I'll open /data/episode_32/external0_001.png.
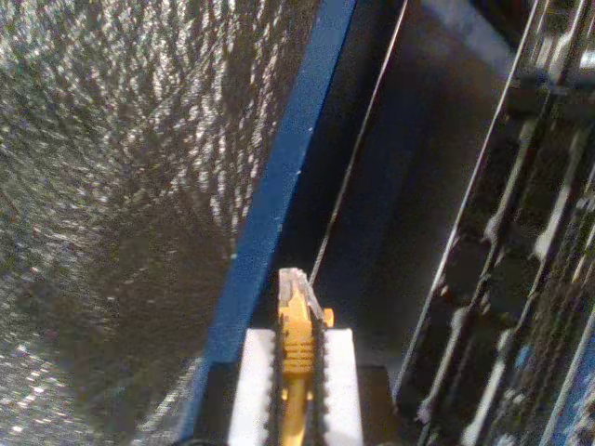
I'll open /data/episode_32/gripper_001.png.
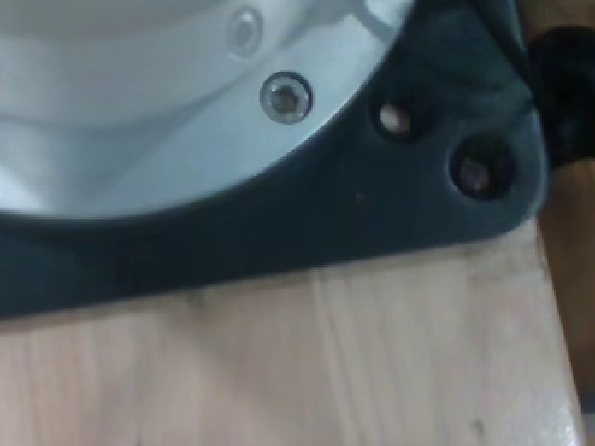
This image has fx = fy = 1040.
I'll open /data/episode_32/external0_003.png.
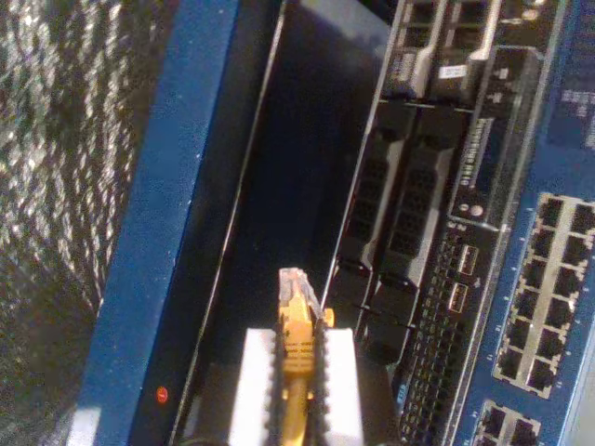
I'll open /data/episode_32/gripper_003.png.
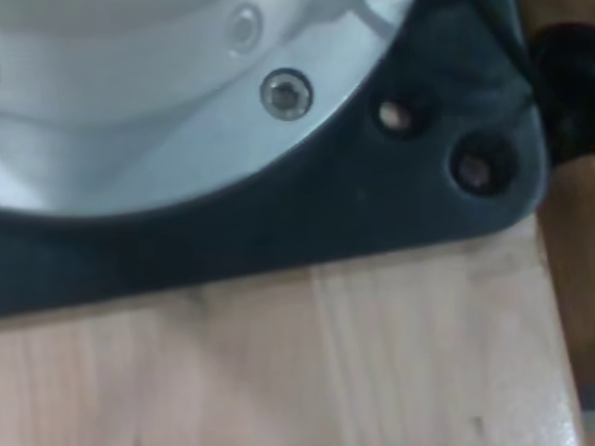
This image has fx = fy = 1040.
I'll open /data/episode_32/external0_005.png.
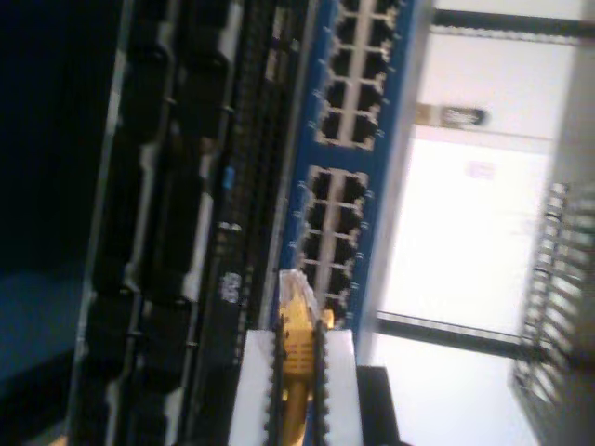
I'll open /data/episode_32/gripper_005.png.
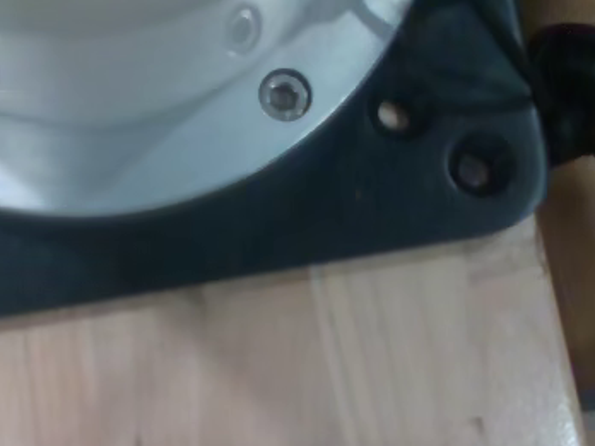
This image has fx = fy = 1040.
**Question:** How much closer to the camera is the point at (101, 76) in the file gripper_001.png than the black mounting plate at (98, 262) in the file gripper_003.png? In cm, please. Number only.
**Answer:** 4.6

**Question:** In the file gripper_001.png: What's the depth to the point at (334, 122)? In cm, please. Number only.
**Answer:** 17.0

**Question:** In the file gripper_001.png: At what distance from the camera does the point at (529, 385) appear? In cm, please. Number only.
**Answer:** 18.9

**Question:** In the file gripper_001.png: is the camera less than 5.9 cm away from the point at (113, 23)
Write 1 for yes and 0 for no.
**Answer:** 0

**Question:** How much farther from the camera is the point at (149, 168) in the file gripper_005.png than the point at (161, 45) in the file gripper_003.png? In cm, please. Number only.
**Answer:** 4.5

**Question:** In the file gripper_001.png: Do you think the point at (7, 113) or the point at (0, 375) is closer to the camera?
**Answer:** point at (7, 113)

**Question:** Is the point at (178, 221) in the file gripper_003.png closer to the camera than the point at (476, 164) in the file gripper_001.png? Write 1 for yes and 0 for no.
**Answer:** 1

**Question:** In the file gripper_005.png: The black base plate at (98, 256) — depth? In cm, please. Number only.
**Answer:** 16.1

